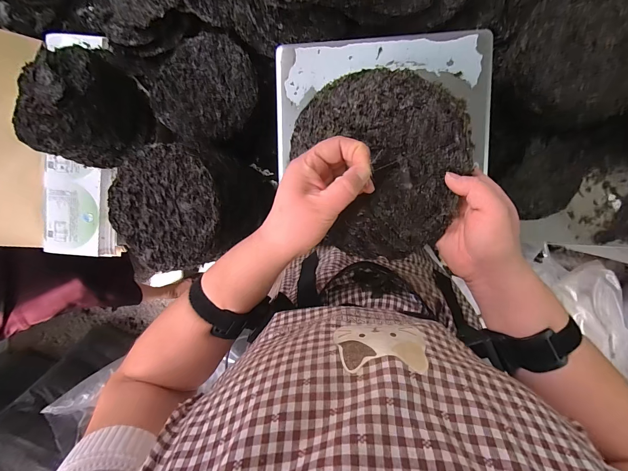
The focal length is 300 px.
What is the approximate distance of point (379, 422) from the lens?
166 mm

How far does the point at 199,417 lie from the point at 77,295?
104.3 centimetres

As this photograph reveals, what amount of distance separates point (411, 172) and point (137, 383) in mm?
351

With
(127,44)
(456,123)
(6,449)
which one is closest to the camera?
(456,123)

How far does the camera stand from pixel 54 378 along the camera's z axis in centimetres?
113.5

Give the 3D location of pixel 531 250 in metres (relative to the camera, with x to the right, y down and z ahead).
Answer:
(0.679, 0.047, 0.945)

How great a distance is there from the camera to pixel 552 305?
11.37 inches

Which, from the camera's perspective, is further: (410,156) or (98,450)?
(410,156)

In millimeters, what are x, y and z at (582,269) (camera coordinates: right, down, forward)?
(1002, 128, 1126)

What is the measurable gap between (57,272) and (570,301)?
1763 mm

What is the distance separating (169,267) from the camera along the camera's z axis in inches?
18.79

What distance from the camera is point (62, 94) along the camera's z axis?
0.49m

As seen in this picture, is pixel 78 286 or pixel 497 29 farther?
pixel 78 286

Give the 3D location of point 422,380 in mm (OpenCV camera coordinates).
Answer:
(69, 92, 192)

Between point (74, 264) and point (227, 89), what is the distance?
2.831 feet

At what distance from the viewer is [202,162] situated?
0.46m

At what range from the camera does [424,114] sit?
0.30 m

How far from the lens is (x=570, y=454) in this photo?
0.558ft

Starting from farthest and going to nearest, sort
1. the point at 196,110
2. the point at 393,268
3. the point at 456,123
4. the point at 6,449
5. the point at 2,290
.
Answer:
the point at 6,449, the point at 2,290, the point at 196,110, the point at 393,268, the point at 456,123

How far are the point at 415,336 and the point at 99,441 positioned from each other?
0.26 metres

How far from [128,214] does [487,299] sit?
523mm

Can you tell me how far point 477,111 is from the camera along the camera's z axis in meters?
0.46

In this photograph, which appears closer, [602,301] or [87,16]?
[87,16]
